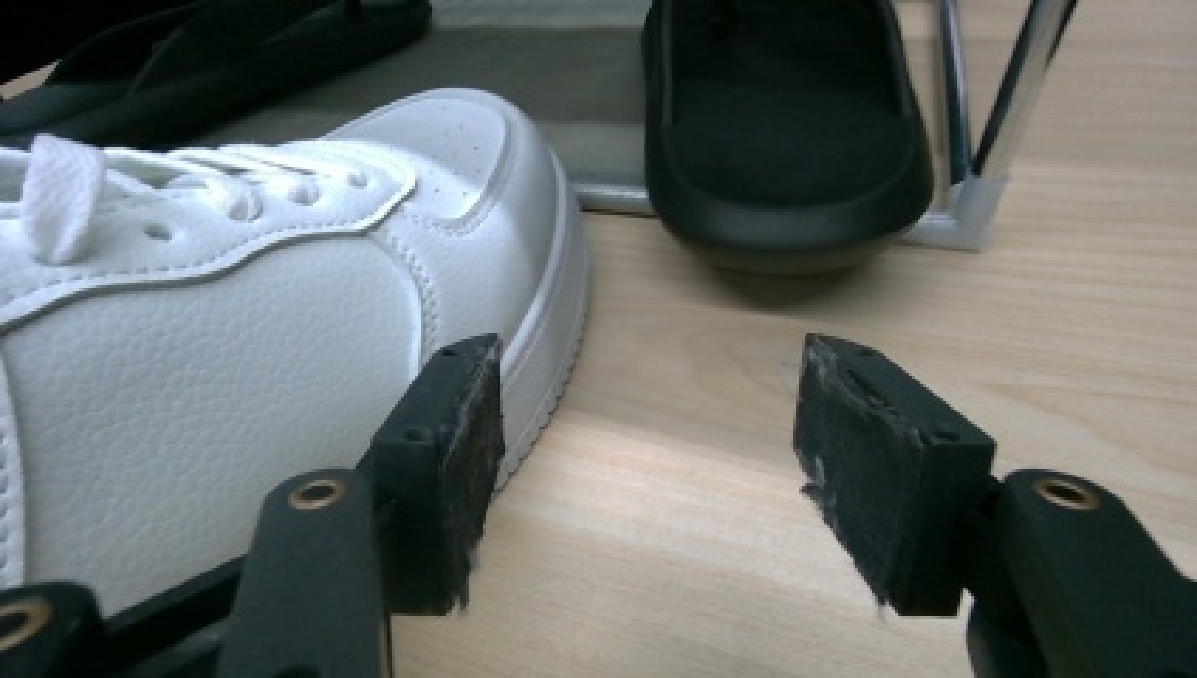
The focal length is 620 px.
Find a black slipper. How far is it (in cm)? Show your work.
Location: (786, 156)
Edges: (647, 137), (924, 137)
Apparent span = 924 - 647 = 277 px
Real span ≈ 8.7 cm
Distance = focal length · real span / apparent span = 620 · 8.7 / 277 = 19.5 cm
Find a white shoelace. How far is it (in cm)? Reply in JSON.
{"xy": [80, 176], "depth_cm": 8.7}
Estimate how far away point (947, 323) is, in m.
0.183
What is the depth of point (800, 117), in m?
0.217
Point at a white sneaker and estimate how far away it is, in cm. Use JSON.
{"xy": [244, 281], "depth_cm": 10.5}
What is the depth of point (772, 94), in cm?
23.4
